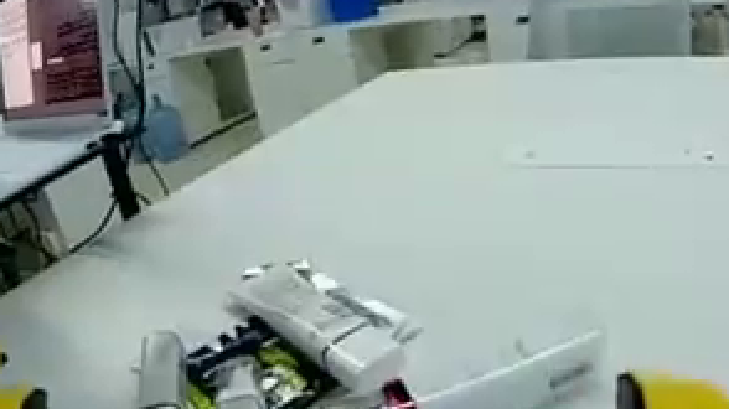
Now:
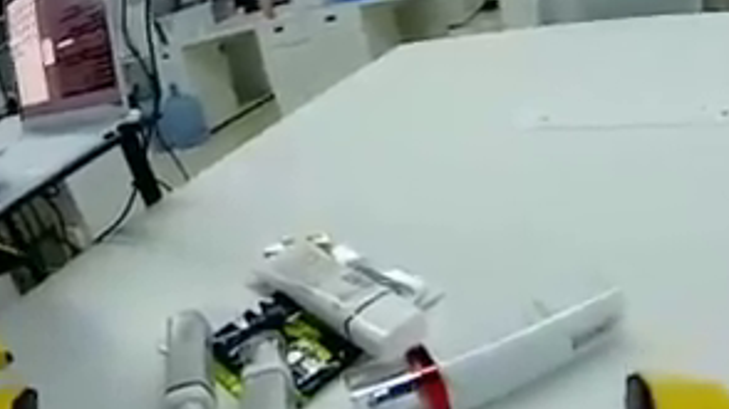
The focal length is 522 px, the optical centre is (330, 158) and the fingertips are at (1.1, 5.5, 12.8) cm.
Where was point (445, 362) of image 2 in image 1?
[422, 397]
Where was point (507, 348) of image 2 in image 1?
[484, 386]
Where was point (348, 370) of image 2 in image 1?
[323, 400]
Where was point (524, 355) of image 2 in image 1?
[501, 394]
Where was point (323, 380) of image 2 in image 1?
[297, 408]
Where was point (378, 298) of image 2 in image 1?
[356, 330]
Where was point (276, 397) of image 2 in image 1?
out of view
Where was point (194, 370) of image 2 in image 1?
[168, 391]
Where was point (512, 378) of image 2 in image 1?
out of view
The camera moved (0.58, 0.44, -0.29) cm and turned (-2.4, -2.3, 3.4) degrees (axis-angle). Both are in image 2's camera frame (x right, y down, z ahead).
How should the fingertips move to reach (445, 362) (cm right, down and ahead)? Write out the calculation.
Match in image 1: (422, 397)
Lens distortion: too large to triangulate
Estimated depth ≈ 24.6 cm
Right of the camera ≈ 5.8 cm
Down from the camera ≈ 10.4 cm
Offset = (right, down, depth) - fingertips = (5.8, 10.4, 24.6) - (1.1, 5.5, 12.8) = (4.7, 4.9, 11.8) cm
Between the fingers? no
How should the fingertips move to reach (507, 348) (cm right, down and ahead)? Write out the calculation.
Match in image 1: (484, 386)
Lens distortion: too large to triangulate
Estimated depth ≈ 24.8 cm
Right of the camera ≈ 9.2 cm
Down from the camera ≈ 9.9 cm
Offset = (right, down, depth) - fingertips = (9.2, 9.9, 24.8) - (1.1, 5.5, 12.8) = (8.1, 4.4, 12.0) cm
Between the fingers? no
